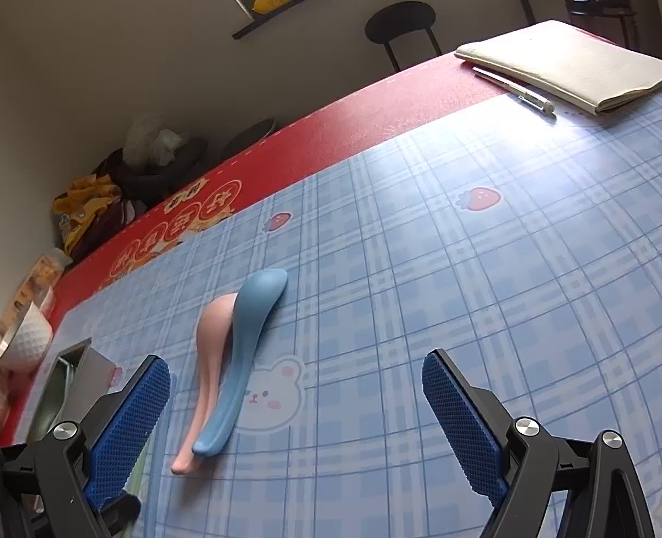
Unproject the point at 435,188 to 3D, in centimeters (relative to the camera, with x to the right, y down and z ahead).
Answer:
(7.7, -5.8, 23.4)

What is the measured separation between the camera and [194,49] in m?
0.944

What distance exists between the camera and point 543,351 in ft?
0.418

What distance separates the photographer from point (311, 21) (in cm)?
91.0

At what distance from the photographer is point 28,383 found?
392mm

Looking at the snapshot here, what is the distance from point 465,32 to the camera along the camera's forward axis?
918 mm

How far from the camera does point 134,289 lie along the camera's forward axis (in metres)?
0.382

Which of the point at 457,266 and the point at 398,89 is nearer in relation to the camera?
the point at 457,266

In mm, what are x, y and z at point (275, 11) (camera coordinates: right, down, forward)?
(-155, -842, 871)

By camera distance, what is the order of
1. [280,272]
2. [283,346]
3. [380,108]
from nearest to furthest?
[283,346] < [280,272] < [380,108]

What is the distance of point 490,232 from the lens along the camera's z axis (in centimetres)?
18.6

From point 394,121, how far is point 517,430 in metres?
0.333

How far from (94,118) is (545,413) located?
1562 millimetres

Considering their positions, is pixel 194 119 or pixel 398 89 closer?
pixel 398 89

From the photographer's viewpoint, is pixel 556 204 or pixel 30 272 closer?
pixel 556 204

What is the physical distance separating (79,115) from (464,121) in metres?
1.470

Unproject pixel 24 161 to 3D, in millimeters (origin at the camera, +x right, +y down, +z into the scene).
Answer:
(-1056, -387, 783)

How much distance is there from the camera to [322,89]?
3.521 ft

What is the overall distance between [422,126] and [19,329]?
650mm

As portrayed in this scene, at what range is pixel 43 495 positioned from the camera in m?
0.037

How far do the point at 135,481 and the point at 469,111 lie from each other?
1.366ft

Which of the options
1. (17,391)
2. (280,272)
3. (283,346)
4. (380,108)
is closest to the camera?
(283,346)

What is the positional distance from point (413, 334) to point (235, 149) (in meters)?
1.059
